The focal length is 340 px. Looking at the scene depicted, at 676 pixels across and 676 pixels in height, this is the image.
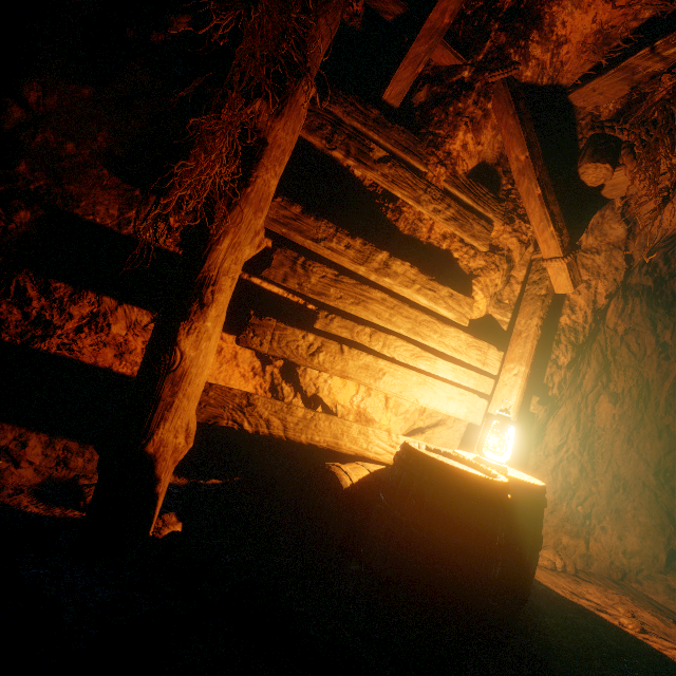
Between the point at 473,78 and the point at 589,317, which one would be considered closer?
the point at 473,78

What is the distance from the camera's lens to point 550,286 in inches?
120

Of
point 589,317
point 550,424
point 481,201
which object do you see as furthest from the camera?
point 550,424

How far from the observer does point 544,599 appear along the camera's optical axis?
10.4 ft

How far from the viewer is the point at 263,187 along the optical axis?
6.34 ft

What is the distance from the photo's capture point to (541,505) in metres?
2.10

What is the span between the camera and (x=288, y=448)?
9.75 feet

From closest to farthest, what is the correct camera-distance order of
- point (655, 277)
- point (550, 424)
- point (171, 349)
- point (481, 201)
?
point (171, 349), point (481, 201), point (550, 424), point (655, 277)

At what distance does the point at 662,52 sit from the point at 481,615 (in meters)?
3.74

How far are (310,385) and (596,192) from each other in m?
3.14

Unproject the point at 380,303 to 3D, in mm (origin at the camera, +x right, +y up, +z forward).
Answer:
(335, 269, 2645)

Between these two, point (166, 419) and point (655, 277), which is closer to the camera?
point (166, 419)

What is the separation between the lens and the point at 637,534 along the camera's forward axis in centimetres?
443

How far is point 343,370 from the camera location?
254 cm

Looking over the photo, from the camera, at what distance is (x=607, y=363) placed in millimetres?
4418

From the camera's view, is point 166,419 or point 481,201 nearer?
point 166,419

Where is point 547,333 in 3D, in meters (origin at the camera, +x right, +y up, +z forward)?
(2.32, 0.05, 3.74)

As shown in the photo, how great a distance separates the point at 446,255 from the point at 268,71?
199 centimetres

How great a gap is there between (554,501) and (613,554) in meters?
1.08

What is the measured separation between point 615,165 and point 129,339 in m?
4.03

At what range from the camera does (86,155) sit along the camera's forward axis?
6.95ft

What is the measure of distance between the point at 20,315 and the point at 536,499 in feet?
11.0

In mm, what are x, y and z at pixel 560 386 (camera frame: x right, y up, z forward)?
(2576, -557, 3916)
